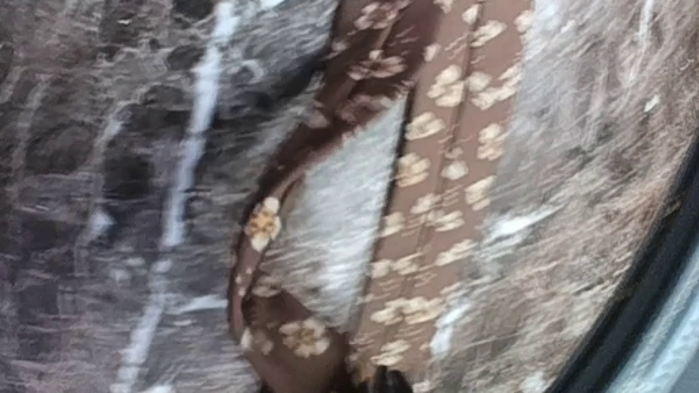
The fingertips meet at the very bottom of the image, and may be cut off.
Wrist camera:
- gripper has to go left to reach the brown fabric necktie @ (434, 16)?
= no
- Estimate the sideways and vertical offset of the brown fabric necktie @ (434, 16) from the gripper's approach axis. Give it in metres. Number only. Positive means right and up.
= [0.032, 0.066]
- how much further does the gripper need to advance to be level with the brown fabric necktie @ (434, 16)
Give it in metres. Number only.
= 0.085
